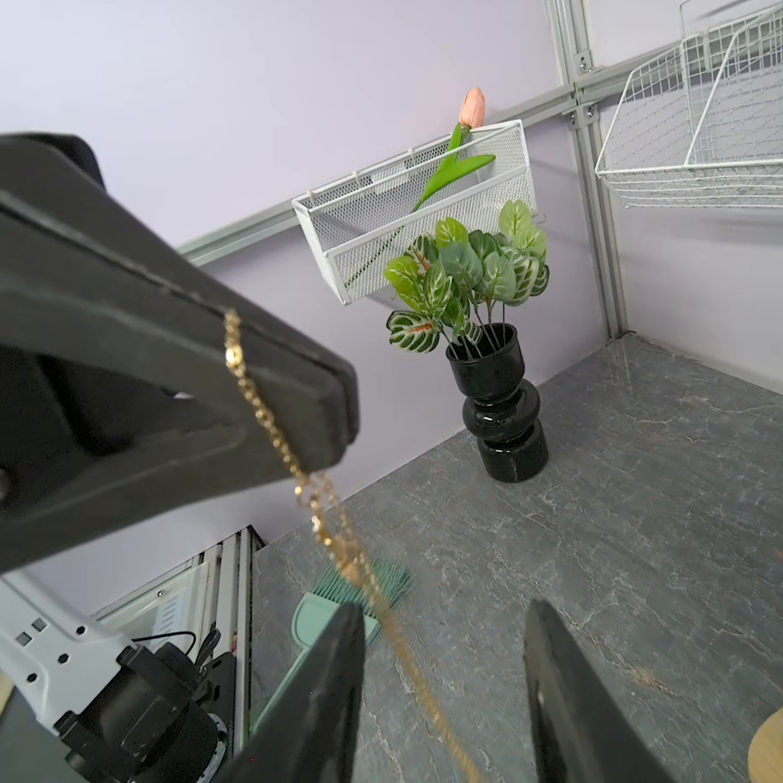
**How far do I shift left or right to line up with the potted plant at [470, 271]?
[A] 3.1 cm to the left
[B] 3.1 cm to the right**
B

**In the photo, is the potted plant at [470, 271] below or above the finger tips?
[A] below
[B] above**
B

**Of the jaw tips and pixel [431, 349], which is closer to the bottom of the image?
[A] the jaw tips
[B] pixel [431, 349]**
A

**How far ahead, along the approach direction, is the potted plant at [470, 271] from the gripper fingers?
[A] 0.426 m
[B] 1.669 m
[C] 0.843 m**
A

